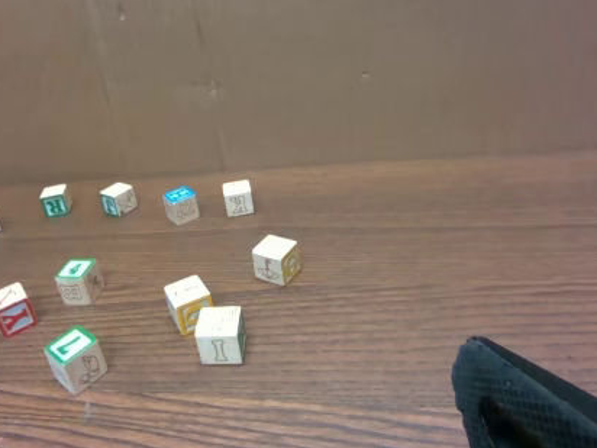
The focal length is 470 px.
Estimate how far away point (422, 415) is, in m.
0.277
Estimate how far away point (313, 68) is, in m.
0.573
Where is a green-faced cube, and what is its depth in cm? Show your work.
Location: (76, 353)
Edges: (60, 337), (93, 381)
Size in the image = sqrt((93 - 60)**2 + (381 - 337)**2) = 55 px
True size ~ 4.0 cm
Distance from the camera = focal length * true size / size in the image = 470 * 4.0 / 55 = 34.2 cm
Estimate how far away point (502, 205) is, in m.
0.467
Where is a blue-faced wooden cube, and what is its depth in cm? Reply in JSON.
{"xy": [181, 208], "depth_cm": 52.8}
